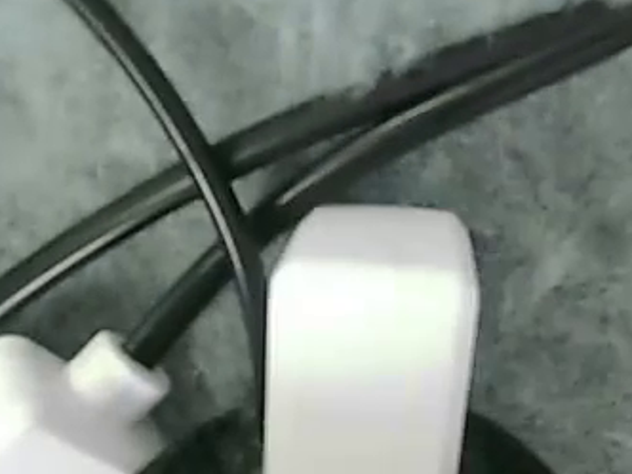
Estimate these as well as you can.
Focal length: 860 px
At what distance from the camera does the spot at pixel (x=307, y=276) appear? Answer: Depth: 3.6 in.
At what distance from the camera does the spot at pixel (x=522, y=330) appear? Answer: Depth: 4.6 in.
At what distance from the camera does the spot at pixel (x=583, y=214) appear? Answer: Depth: 4.3 in.
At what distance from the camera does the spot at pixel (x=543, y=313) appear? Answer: Depth: 4.6 in.
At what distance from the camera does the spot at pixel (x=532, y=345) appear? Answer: Depth: 4.6 in.
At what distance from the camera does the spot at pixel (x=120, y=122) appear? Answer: Depth: 4.4 in.
